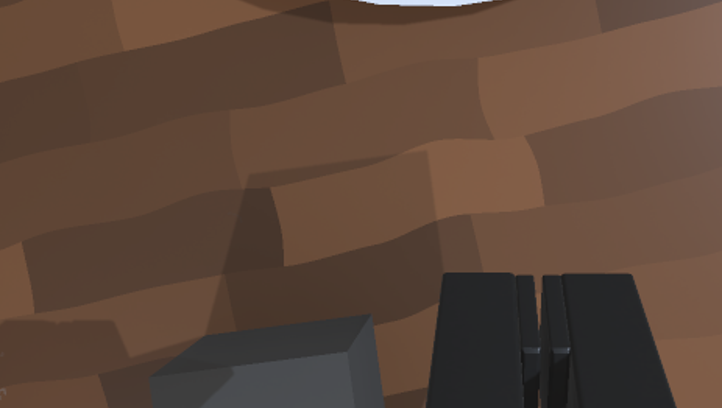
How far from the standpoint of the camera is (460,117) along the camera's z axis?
29.0 centimetres

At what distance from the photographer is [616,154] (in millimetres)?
285

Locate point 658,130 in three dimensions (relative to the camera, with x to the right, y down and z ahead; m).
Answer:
(0.081, -0.020, 0.283)

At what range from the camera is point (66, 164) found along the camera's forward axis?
30.6 cm

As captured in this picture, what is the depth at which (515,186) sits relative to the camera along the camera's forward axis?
29.0 centimetres

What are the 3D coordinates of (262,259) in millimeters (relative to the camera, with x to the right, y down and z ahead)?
(-27, 15, 301)

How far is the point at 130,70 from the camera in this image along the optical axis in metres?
0.301

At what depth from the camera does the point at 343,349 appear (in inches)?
10.02

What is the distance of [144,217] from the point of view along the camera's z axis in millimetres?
304

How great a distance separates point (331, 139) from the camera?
29.5 centimetres

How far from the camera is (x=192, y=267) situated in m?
0.303

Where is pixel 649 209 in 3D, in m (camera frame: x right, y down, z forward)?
(0.079, 0.002, 0.285)
